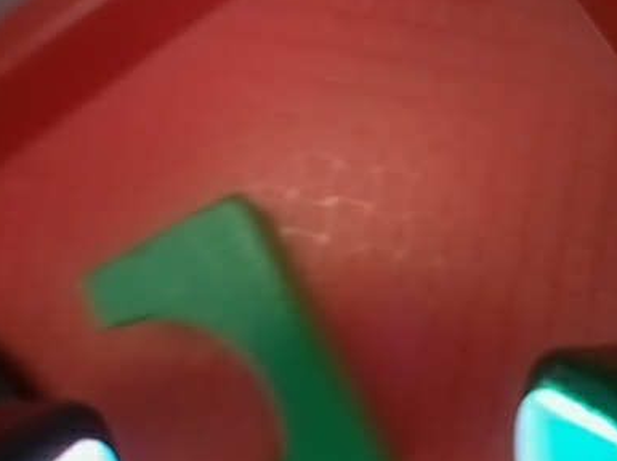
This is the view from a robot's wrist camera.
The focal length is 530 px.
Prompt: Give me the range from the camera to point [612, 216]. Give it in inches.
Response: About 4.5 in.

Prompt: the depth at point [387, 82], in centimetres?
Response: I'd estimate 12.0 cm.

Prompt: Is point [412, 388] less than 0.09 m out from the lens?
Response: Nope

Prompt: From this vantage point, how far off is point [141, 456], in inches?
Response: Approximately 4.6 in.

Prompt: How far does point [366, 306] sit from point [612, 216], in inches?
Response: Approximately 2.3 in.

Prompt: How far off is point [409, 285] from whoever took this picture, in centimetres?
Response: Looks like 11.6 cm.

